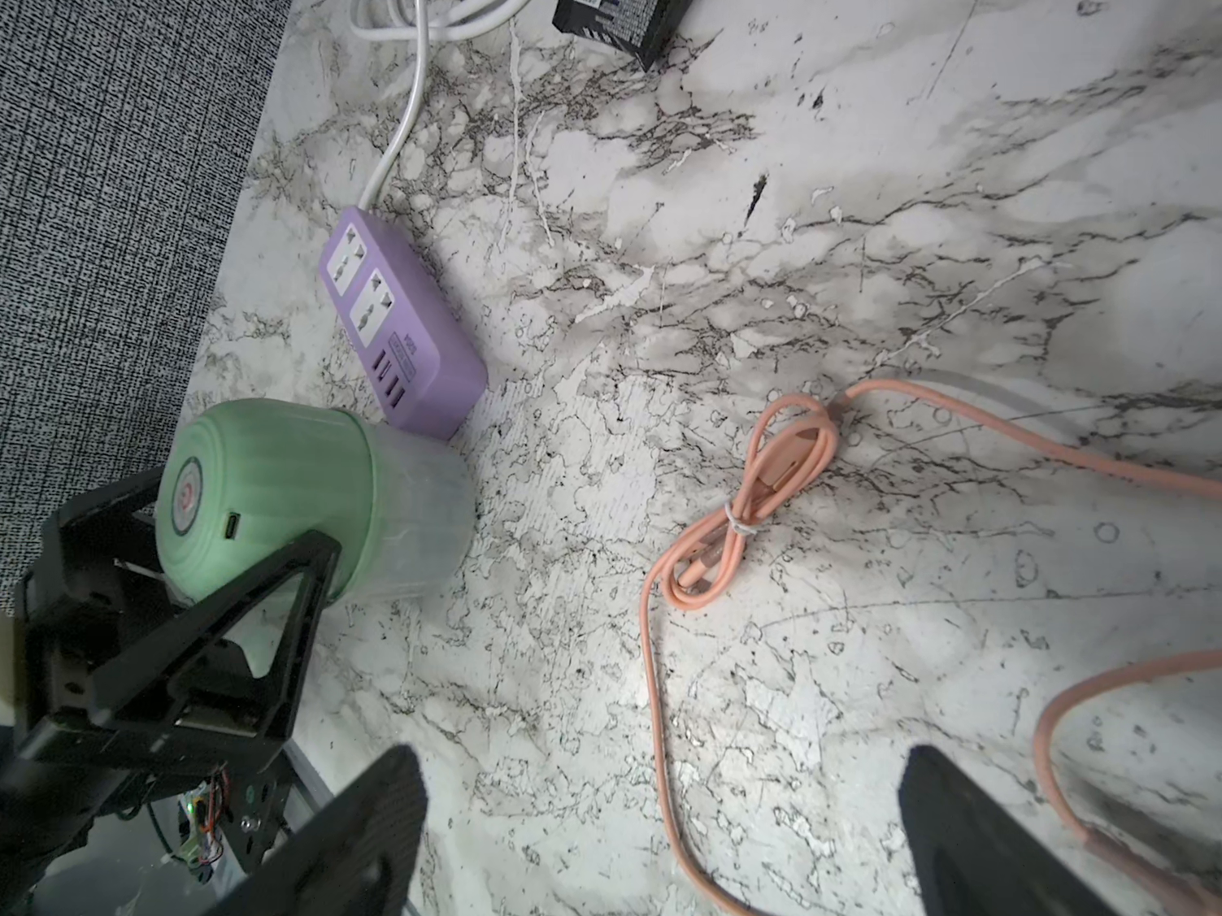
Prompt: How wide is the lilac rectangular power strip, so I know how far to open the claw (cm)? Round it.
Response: 6 centimetres.

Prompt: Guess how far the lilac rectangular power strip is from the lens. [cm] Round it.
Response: 29 centimetres.

